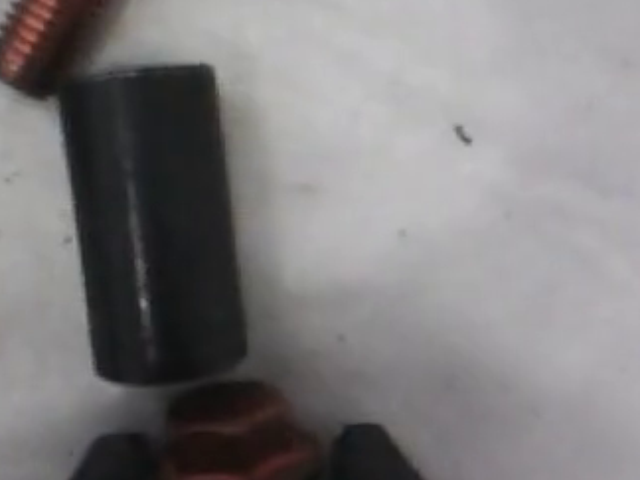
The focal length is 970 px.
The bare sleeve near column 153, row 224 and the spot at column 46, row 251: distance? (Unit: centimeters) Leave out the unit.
2.5
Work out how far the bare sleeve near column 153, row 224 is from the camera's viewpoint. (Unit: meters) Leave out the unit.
0.107
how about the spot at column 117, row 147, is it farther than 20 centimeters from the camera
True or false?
false
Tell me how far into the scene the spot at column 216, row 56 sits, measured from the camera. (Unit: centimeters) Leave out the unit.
12.5
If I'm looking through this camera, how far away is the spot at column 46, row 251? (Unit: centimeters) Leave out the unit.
12.5
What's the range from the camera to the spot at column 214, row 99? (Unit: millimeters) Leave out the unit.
111
